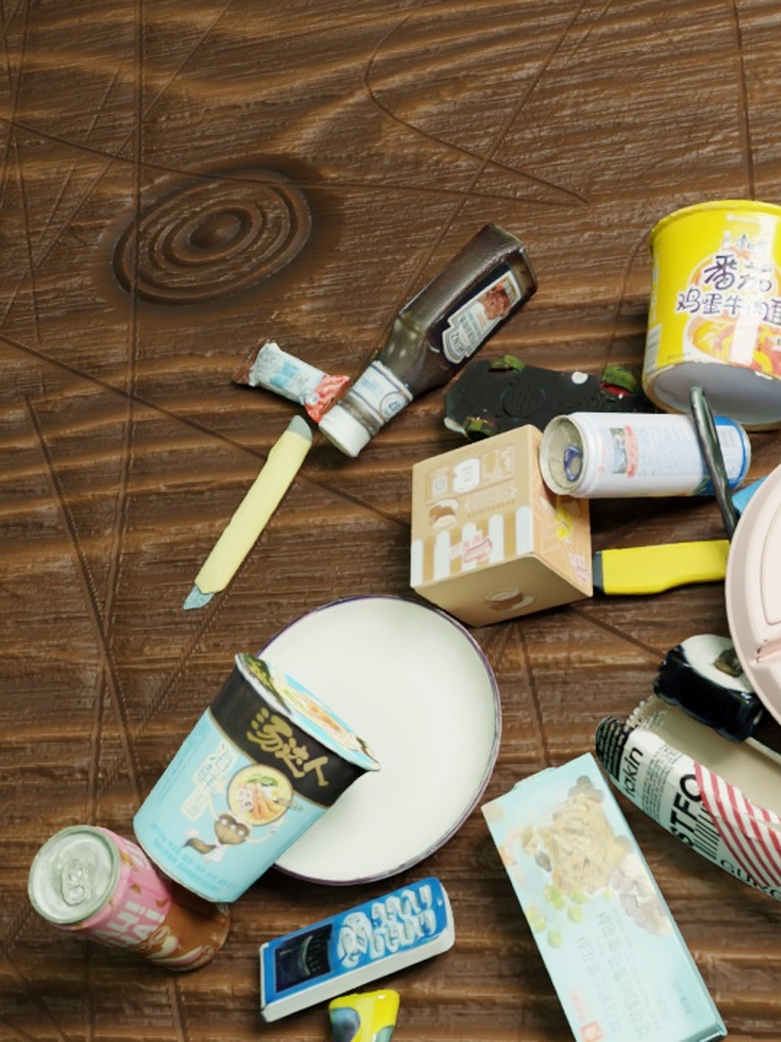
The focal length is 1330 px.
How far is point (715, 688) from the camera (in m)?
0.781
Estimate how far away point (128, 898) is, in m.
0.761
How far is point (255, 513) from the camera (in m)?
0.971
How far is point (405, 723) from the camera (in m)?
0.840
